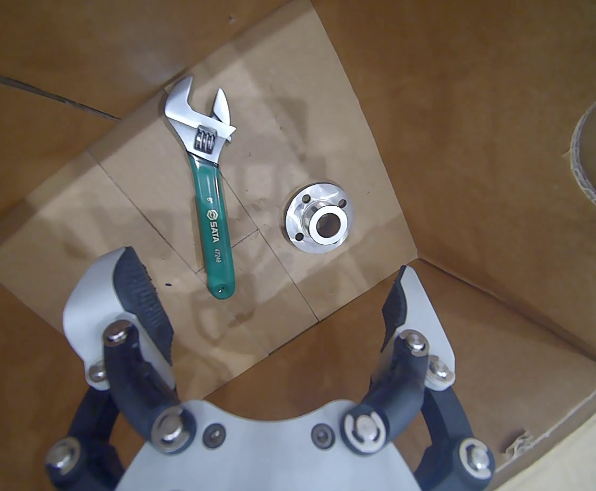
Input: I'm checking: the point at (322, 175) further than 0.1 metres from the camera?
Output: Yes.
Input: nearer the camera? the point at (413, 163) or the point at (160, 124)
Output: The point at (160, 124).
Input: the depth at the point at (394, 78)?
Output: Approx. 0.150 metres.
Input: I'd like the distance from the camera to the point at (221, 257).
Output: Approx. 0.185 metres.
